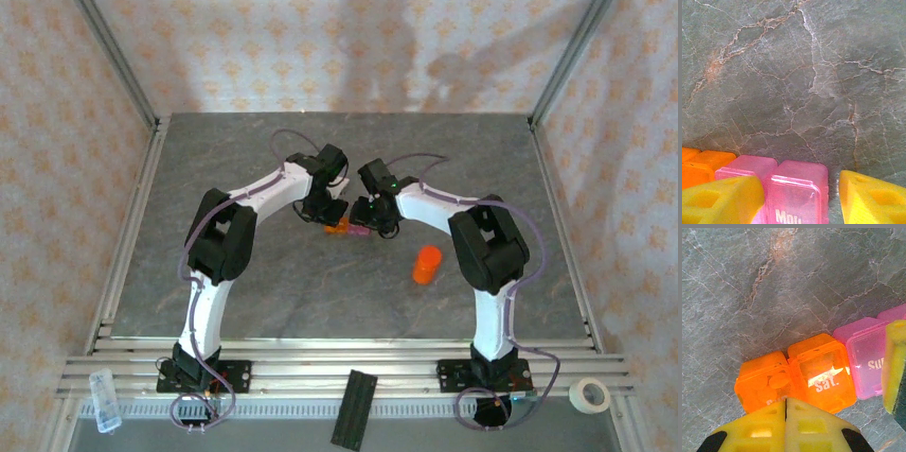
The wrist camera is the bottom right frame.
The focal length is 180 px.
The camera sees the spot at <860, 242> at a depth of 9.9 centimetres.
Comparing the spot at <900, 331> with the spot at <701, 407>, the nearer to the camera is the spot at <900, 331>.
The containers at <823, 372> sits 9.3 centimetres from the camera.
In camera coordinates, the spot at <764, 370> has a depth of 8.8 centimetres.
